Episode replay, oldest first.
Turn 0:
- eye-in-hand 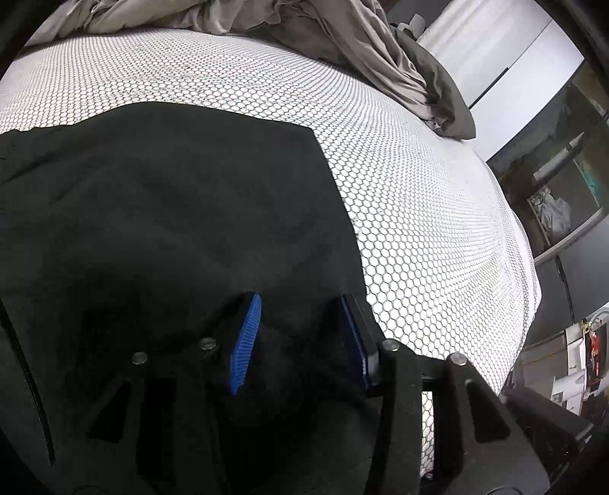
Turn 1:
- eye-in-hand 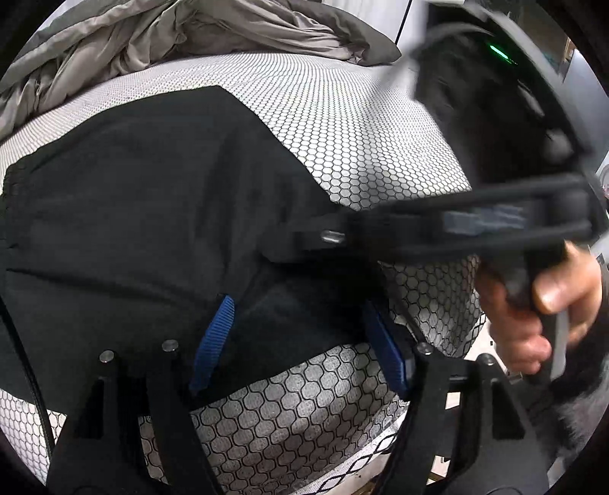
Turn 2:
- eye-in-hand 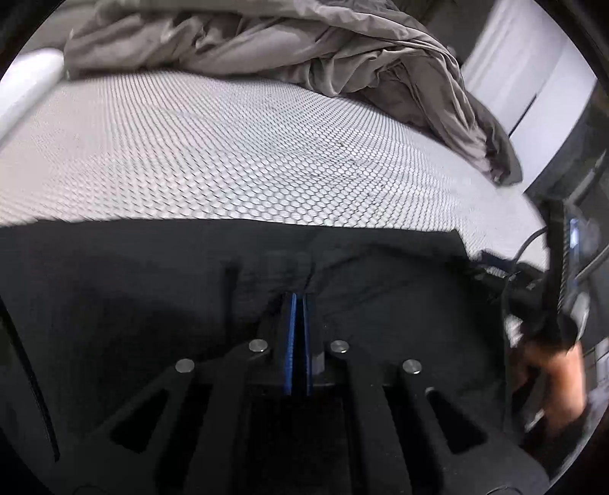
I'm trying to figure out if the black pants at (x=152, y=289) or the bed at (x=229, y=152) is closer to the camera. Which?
The black pants.
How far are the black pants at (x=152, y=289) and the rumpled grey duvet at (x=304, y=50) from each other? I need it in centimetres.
47.2 centimetres.
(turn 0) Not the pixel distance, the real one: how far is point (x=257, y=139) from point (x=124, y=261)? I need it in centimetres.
14.7 centimetres.
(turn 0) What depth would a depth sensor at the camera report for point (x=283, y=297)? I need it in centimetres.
13.5 centimetres.
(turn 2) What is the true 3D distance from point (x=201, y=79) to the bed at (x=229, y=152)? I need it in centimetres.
25.5 centimetres.
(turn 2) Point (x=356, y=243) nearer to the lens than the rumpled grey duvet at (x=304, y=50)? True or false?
True.
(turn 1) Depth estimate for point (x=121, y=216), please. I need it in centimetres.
12.8 centimetres.
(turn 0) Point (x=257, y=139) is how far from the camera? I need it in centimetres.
18.8 centimetres.
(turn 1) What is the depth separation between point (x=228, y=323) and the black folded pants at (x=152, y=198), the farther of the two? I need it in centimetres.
3.2 centimetres.
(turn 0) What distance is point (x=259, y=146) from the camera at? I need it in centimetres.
18.6 centimetres.
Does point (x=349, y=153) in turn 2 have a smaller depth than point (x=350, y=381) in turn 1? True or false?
False.
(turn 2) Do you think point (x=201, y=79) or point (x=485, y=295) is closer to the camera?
Point (x=485, y=295).
